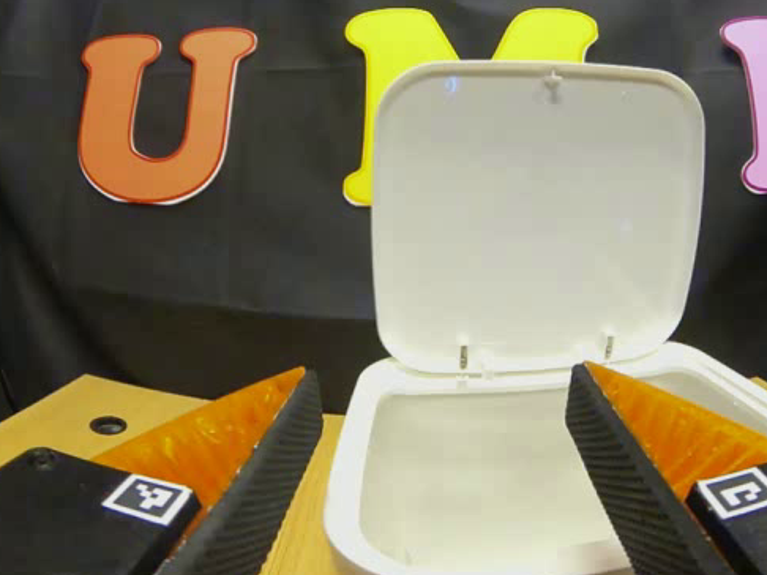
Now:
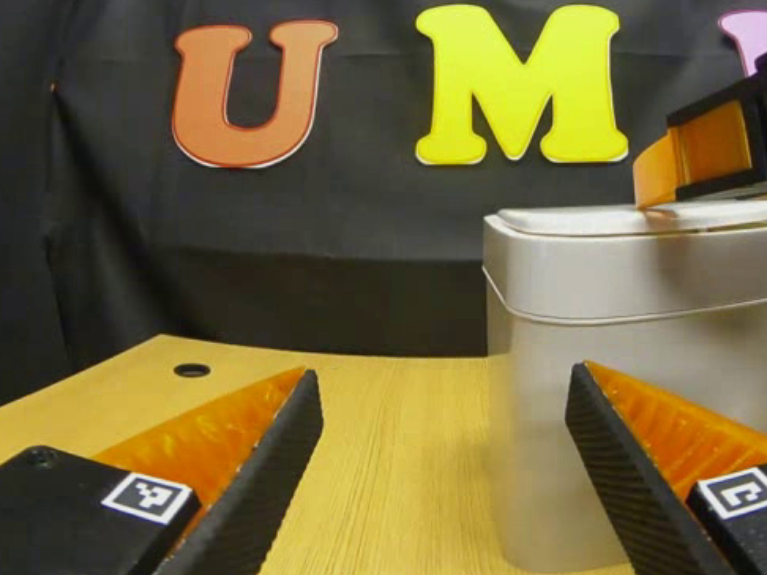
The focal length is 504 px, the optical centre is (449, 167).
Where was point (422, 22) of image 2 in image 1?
[352, 30]
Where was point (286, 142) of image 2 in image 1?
[197, 174]
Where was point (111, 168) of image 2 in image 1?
[23, 198]
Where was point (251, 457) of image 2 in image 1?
on the gripper
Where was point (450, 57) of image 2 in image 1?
[385, 73]
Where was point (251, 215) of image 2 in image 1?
[162, 258]
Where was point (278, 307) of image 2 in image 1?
[197, 358]
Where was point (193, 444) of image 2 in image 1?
on the gripper
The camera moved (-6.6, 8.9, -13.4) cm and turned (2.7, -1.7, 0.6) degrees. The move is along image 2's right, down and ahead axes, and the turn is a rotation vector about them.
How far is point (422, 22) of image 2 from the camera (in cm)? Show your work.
In image 1: (352, 30)
Lens distortion: too large to triangulate
Depth by eye ≈ 79.5 cm
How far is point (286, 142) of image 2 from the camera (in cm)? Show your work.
In image 1: (197, 174)
Lens distortion: too large to triangulate
Depth by eye ≈ 76.9 cm
